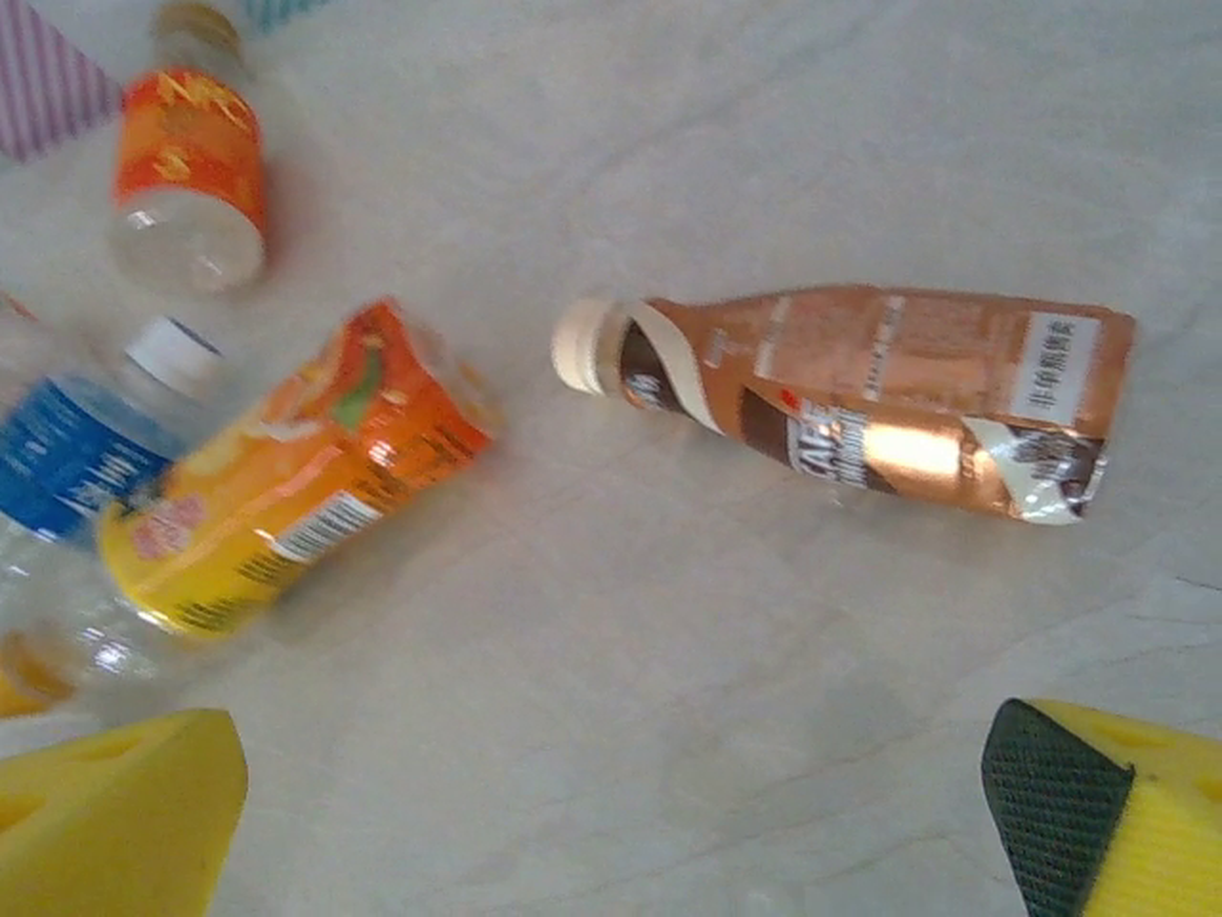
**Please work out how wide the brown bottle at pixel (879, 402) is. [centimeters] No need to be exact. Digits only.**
5

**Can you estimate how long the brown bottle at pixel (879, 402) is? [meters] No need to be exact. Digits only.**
0.16

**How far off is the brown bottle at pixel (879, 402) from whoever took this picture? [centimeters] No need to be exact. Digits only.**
19

